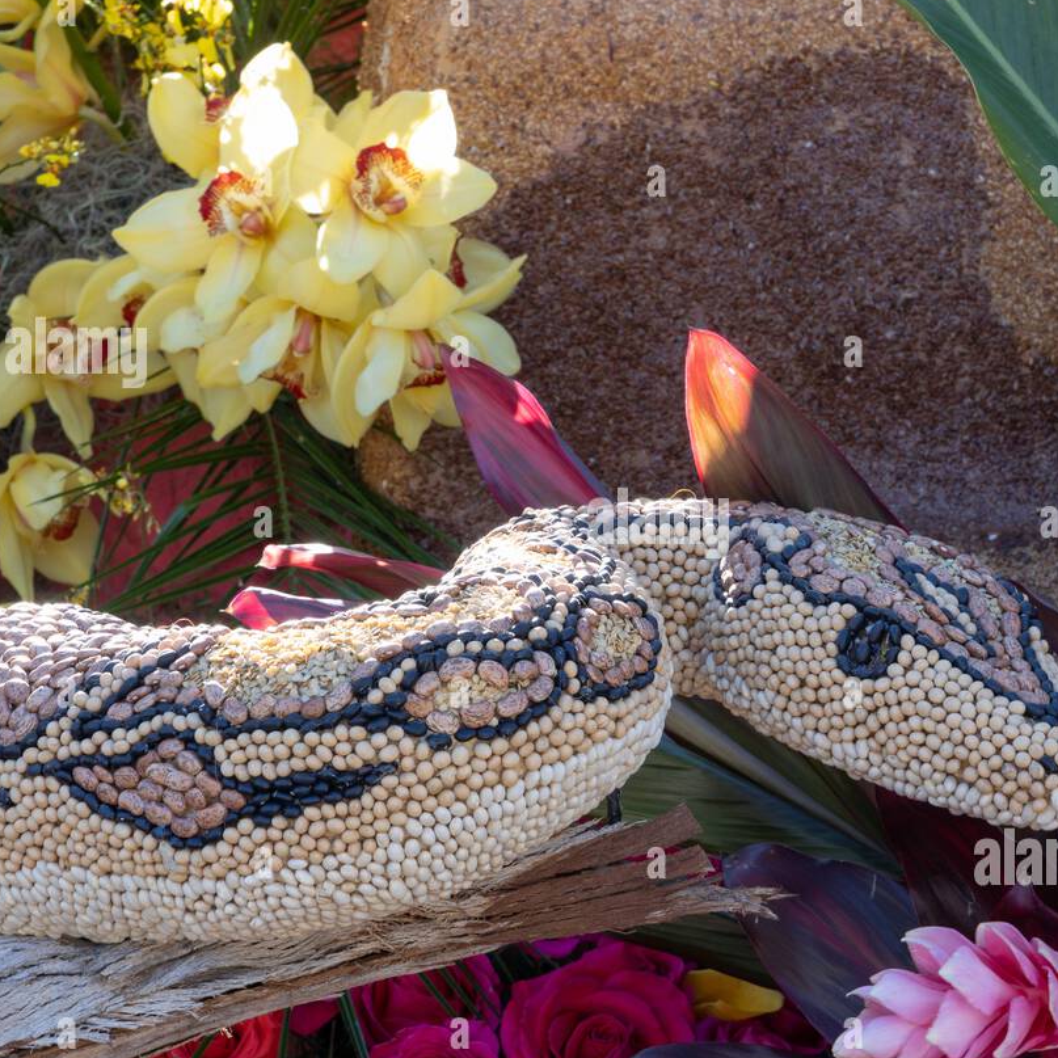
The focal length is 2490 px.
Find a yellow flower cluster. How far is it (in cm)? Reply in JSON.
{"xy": [295, 260], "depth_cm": 122.6}
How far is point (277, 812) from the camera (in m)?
0.938
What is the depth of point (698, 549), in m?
1.038
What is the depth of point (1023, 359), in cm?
133.7
